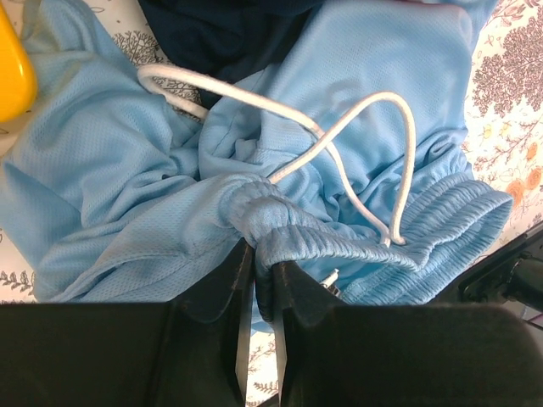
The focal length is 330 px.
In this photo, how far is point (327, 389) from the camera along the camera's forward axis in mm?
42

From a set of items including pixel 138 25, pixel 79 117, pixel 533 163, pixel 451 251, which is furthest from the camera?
pixel 533 163

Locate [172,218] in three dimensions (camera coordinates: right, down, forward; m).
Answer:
(-0.049, 0.006, 0.176)

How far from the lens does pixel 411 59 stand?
9.14 inches

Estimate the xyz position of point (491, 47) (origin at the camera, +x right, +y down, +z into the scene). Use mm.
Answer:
(223, -157, 323)

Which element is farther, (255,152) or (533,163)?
(533,163)

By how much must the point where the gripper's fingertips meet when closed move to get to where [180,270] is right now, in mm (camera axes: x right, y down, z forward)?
(-47, 18, 40)

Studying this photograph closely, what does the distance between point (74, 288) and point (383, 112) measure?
0.221 m

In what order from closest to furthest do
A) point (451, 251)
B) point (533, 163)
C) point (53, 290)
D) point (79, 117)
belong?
point (79, 117)
point (53, 290)
point (451, 251)
point (533, 163)

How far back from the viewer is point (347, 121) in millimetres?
195

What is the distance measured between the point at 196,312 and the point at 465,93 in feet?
0.926

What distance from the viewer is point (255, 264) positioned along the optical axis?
0.408 feet

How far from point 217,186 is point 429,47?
18.1cm

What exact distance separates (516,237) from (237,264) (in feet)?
1.536

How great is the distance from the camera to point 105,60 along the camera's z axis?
0.559 ft

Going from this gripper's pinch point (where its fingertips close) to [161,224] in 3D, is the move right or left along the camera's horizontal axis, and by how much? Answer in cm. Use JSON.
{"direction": "left", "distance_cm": 5.3}

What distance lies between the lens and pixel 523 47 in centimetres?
34.1

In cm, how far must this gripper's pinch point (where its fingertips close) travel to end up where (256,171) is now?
5.1

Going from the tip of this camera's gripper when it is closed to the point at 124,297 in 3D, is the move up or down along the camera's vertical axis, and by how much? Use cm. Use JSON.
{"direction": "down", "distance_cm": 3.2}

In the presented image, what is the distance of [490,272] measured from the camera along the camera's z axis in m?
0.417

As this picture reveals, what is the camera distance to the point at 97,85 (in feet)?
0.536

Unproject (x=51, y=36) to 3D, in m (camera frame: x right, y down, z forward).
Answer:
(-0.105, -0.084, 0.162)

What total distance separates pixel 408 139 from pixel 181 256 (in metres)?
0.159

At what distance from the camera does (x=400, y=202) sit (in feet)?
0.732

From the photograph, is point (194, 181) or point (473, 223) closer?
point (194, 181)

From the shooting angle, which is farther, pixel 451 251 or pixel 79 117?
pixel 451 251

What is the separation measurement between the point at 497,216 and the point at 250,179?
0.682 feet
